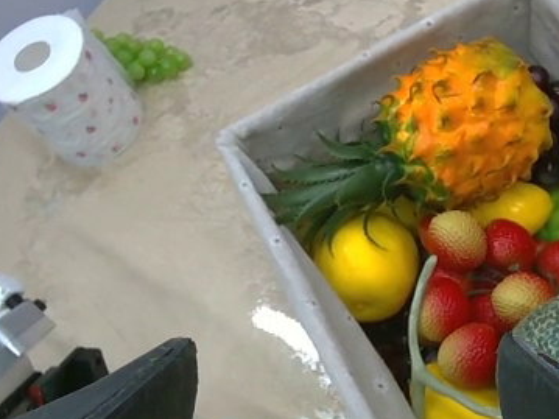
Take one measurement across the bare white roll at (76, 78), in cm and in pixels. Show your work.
Actual span ≈ 10.8 cm
Edge pixels: (33, 128), (105, 46)
Span in the image = √((105 - 33)² + (128 - 46)²) = 109 px
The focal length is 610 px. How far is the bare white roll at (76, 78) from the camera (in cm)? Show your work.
Distance from the camera = focal length · actual span / span in the image = 610 · 10.8 / 109 = 60.4 cm
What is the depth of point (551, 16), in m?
0.403
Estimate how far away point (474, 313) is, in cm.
38.0
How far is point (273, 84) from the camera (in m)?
0.656
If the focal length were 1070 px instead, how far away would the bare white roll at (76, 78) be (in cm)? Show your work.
Distance from the camera = focal length · actual span / span in the image = 1070 · 10.8 / 109 = 106.0 cm
